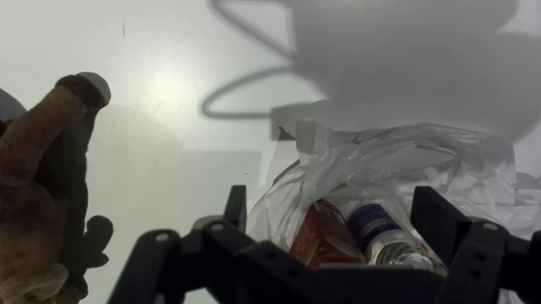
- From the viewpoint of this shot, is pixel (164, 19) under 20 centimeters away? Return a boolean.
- false
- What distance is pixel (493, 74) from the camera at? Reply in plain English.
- The depth of pixel (493, 74) is 27.3 centimeters.
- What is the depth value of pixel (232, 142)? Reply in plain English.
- Pixel (232, 142) lies at roughly 27.9 centimeters from the camera.
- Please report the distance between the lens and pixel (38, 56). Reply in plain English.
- Pixel (38, 56) lies at roughly 25.1 centimeters from the camera.
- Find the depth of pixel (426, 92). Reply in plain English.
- Measured from the camera, pixel (426, 92) is 27.4 centimeters away.
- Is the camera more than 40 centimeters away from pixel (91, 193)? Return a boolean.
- false
